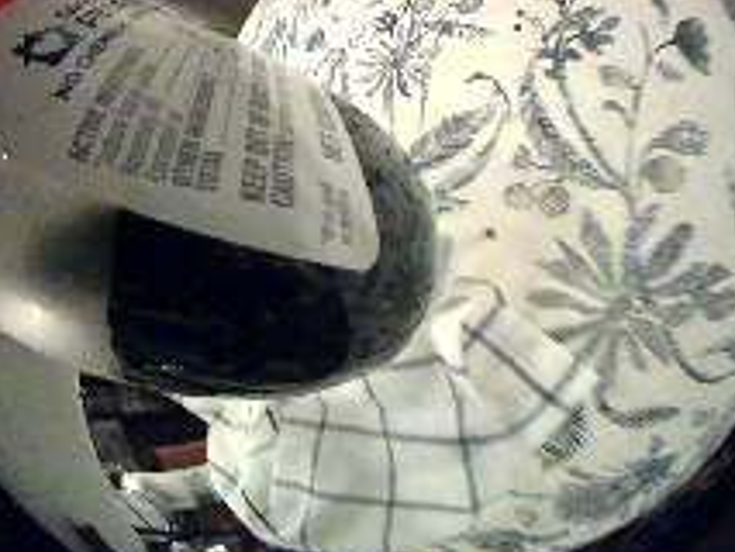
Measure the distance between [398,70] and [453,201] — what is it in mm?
118

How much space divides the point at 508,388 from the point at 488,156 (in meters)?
0.134

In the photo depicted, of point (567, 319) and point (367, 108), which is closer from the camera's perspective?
point (567, 319)

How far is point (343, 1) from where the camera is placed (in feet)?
0.593

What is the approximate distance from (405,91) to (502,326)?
6.88 inches

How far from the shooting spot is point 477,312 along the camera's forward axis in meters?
0.151

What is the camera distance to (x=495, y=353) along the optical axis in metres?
0.146

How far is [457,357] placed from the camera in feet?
0.503

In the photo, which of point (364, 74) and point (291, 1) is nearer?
point (364, 74)

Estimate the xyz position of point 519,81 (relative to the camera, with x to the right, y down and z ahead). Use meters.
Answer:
(0.095, -0.107, 0.111)

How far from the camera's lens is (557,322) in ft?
0.421

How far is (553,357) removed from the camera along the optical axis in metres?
0.127

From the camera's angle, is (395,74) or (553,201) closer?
(553,201)

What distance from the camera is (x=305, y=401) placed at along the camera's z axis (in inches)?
8.77

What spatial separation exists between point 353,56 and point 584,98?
20.5cm

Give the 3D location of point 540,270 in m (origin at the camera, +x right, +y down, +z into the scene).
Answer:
(0.094, 0.004, 0.131)

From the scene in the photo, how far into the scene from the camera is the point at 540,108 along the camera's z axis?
109mm

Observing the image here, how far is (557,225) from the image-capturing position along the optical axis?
121 mm

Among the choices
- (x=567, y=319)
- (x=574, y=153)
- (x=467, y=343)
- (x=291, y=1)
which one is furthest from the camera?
(x=291, y=1)

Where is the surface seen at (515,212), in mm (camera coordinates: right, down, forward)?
(84, -30, 133)

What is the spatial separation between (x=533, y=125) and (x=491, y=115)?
2.7 cm

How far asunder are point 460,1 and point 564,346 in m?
0.243

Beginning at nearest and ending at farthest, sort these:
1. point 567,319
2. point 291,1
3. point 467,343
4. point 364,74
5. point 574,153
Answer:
point 574,153, point 567,319, point 467,343, point 364,74, point 291,1
